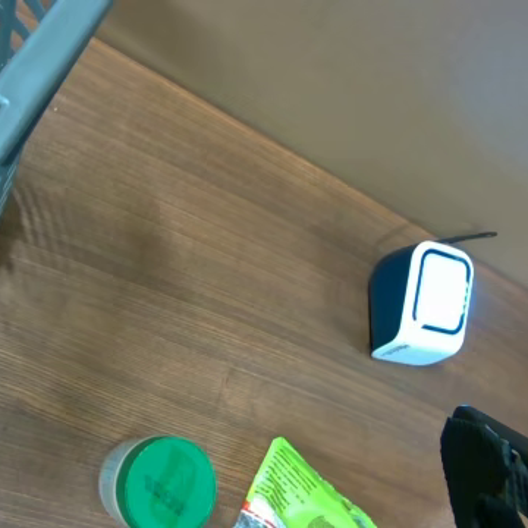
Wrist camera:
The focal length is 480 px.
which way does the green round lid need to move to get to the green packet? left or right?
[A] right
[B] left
[A]
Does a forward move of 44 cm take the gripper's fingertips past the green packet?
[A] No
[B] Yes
[B]
